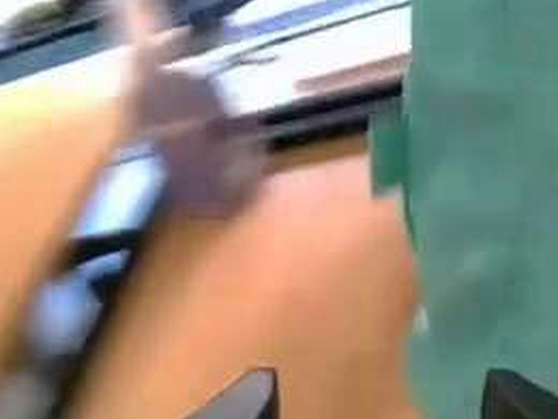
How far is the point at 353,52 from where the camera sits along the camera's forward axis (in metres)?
0.861

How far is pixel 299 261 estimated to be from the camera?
58.5cm

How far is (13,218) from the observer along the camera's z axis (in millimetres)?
807

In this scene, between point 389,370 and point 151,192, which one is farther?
point 151,192

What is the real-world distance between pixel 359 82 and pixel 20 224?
0.409m

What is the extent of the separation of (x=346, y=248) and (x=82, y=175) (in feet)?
1.311

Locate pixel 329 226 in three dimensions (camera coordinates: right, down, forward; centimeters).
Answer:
(4.5, 1.6, 61.0)

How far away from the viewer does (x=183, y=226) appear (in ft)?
2.268

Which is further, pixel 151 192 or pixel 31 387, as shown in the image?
pixel 151 192

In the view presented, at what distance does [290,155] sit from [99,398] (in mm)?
333

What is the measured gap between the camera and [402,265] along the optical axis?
535 mm

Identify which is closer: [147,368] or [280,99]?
[147,368]

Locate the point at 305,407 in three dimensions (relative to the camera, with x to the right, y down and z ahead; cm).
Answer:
(1.8, 12.9, 44.1)

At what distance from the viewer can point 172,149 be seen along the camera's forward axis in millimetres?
676

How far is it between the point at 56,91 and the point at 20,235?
1.438 ft

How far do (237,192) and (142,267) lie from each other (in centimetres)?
11.8

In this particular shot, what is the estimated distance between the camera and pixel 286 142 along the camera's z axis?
0.769m

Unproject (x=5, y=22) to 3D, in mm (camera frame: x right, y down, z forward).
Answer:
(-921, -623, 2439)

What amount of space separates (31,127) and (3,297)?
428 mm

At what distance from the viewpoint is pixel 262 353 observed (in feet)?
1.657

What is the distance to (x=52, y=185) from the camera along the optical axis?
0.846 m
